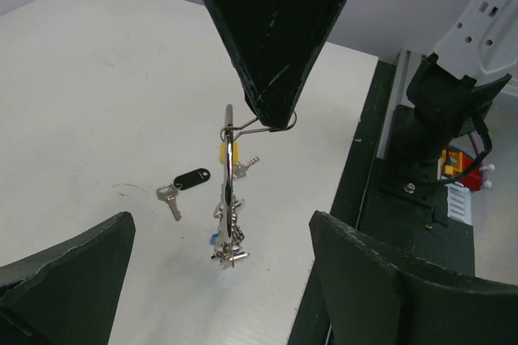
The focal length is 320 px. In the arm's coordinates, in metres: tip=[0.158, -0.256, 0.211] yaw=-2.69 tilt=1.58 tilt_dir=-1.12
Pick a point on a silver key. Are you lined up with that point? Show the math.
Silver key: at (167, 192)
Going straight down, the gripper lands at: (209, 333)
Error right in the image: about -0.058 m
Error up in the image: about 0.157 m
Image right, in the arm's axes = (cos(yaw), sin(yaw)) = (cos(-2.69), sin(-2.69)) = (-0.900, -0.436)
Image up, in the arm's axes = (-sin(yaw), cos(yaw)) = (0.436, -0.900)
Move = error right * image right + error up * image up = -0.058 * (-0.900, -0.436) + 0.157 * (0.436, -0.900) = (0.121, -0.116) m
Goal = tip + move = (0.158, -0.256) + (0.121, -0.116) = (0.279, -0.372) m
Length of the move = sqrt(0.121^2 + (-0.116)^2) = 0.168 m
Lined up (within 0.02 m)? 0.168 >= 0.02, so no
